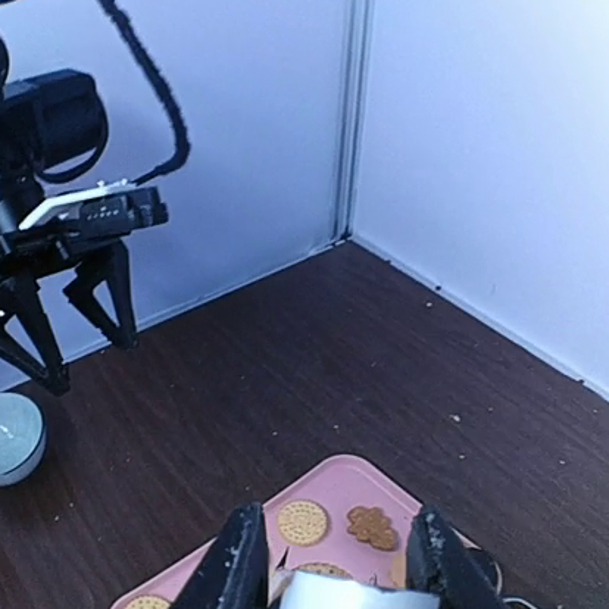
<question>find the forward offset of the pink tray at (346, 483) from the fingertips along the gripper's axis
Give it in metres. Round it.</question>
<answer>0.28 metres.</answer>
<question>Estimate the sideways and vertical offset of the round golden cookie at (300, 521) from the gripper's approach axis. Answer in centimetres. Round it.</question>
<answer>Left by 3 centimetres, then down by 30 centimetres.</answer>
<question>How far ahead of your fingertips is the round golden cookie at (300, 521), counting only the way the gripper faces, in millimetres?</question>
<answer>225 millimetres.</answer>
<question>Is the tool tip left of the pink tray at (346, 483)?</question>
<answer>Yes.</answer>
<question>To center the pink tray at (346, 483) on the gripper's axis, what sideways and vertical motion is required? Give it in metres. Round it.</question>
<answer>Right by 0.01 metres, then down by 0.31 metres.</answer>
